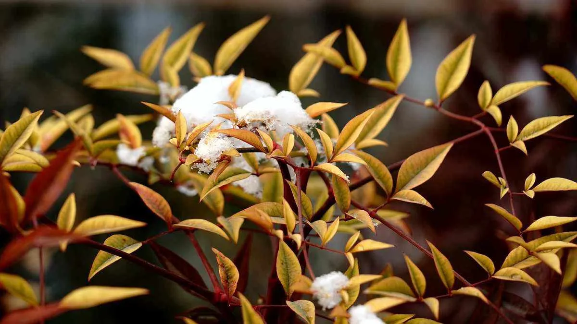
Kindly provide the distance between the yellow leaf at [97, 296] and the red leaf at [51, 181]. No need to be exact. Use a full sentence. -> The distance from the yellow leaf at [97, 296] to the red leaf at [51, 181] is 54 mm.
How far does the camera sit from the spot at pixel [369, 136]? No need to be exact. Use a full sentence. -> The distance between the lens and the spot at pixel [369, 136] is 416 mm.
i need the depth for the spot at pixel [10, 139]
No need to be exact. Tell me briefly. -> The spot at pixel [10, 139] sits 337 mm from the camera.
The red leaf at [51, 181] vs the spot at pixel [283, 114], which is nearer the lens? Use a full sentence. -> Between the red leaf at [51, 181] and the spot at pixel [283, 114], the one closer to the camera is the red leaf at [51, 181].
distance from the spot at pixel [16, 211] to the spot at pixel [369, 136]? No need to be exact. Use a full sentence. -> Taking depth into account, the spot at pixel [16, 211] and the spot at pixel [369, 136] are 214 mm apart.
